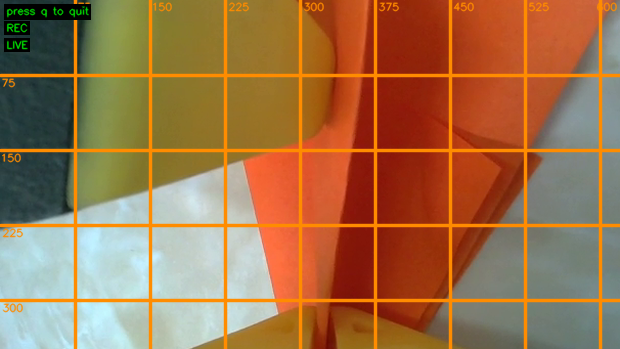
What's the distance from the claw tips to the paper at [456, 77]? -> 6.1 centimetres
